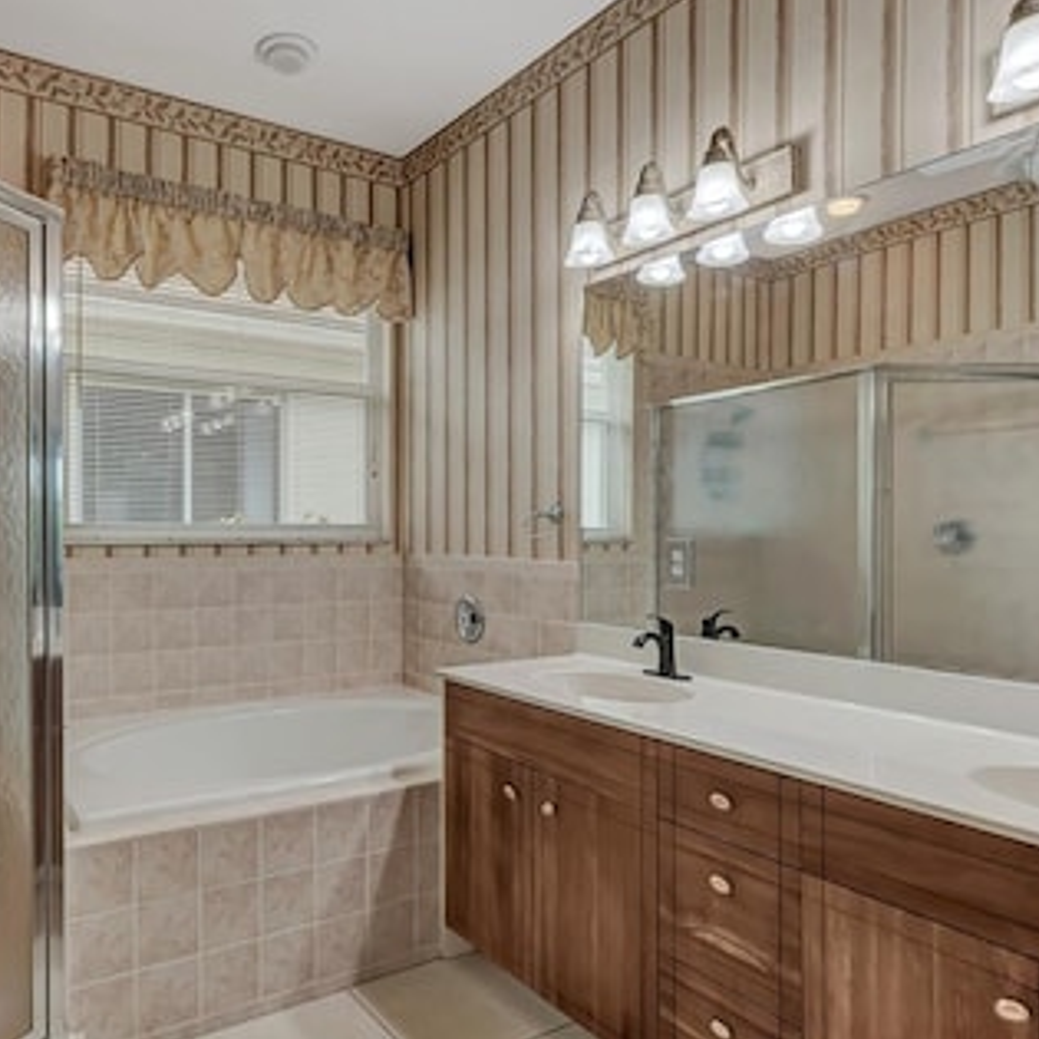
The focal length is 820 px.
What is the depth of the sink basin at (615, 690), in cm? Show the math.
Edge pixels: (560, 685), (691, 693)
Actual span ≈ 33.7 cm
Apparent span = √((691 - 560)² + (693 - 685)²) = 131 px
Depth = focal length · actual span / apparent span = 820 · 33.7 / 131 = 210.9 cm
